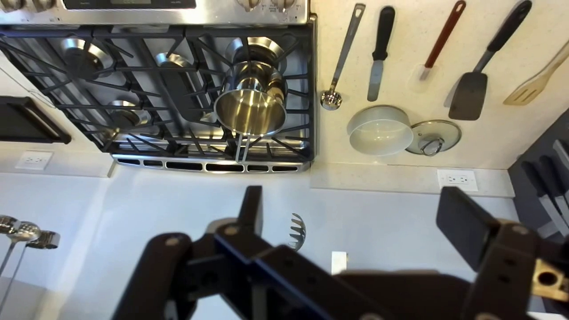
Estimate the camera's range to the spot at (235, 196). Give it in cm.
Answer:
121.6 centimetres
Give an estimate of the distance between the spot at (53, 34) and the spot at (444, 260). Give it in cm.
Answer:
123.8 centimetres
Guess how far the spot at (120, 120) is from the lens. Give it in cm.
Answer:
107.3 centimetres
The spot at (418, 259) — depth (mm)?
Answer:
1049 millimetres
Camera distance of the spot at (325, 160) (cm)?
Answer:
119.2 centimetres
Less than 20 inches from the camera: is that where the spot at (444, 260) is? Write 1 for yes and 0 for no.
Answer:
0
